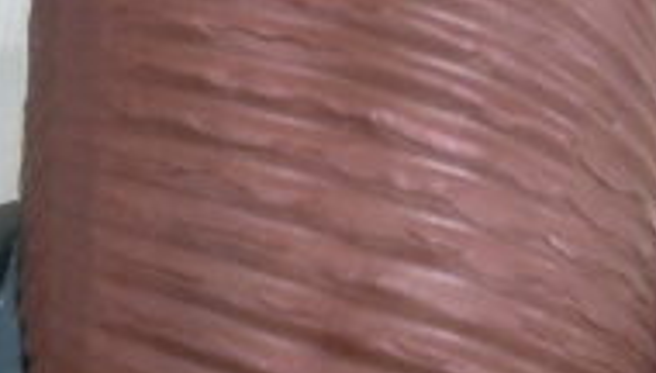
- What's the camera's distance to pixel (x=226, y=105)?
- 5.4 centimeters
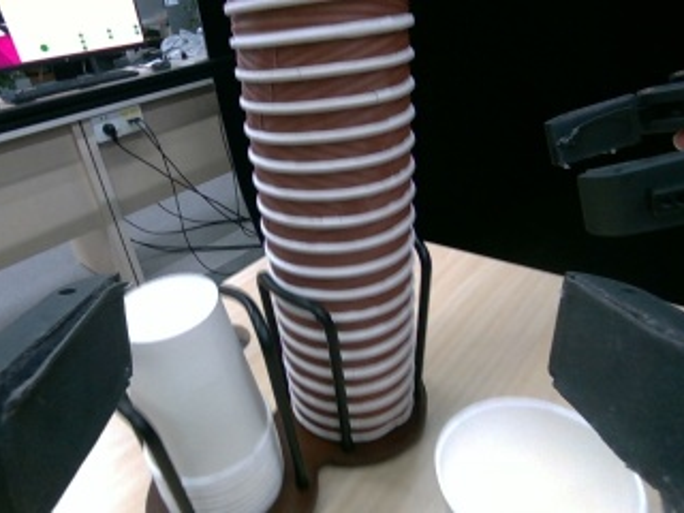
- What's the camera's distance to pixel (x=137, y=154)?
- 147.4 centimeters
